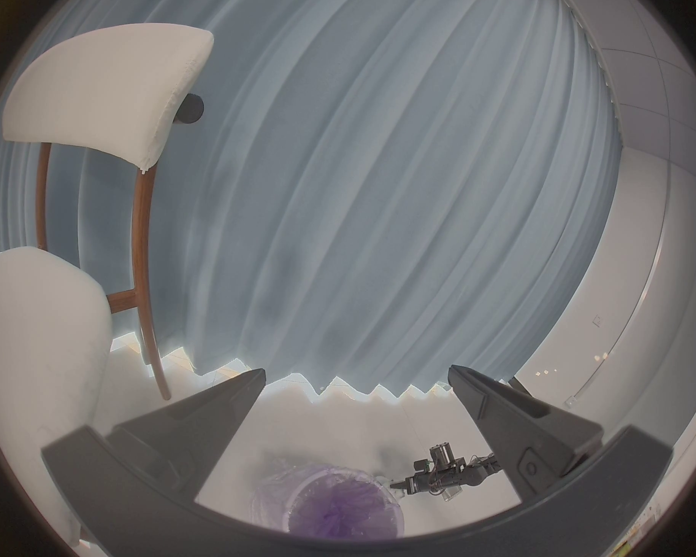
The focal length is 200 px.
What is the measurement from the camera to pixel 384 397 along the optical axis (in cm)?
83.0

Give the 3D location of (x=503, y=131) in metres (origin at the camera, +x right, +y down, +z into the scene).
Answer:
(0.466, -0.442, 0.401)

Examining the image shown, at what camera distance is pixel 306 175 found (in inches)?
16.08

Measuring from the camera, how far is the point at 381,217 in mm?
484

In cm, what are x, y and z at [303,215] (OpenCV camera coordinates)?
(-10.2, -14.3, 43.2)

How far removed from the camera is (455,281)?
1.885ft

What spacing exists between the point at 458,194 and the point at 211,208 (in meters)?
0.60

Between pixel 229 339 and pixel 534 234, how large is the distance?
1.16m

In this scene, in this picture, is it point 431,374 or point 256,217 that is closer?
point 256,217

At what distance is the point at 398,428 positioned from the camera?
695 millimetres

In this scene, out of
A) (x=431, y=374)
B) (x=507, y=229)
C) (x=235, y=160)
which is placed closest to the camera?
(x=235, y=160)

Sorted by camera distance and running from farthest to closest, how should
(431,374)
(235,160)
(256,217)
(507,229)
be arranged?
1. (431,374)
2. (507,229)
3. (256,217)
4. (235,160)

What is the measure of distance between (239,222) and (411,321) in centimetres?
57.9

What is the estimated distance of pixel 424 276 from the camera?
602mm

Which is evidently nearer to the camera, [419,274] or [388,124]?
[388,124]

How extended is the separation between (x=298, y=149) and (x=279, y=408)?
0.76 meters

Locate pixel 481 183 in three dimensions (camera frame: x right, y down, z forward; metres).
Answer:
(0.385, -0.274, 0.467)

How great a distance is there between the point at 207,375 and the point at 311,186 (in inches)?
26.34

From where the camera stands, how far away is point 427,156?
0.42m

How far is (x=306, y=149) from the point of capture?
376 mm

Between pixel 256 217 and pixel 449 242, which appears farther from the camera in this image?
pixel 449 242

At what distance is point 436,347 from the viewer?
2.395ft

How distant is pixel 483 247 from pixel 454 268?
13.5 cm
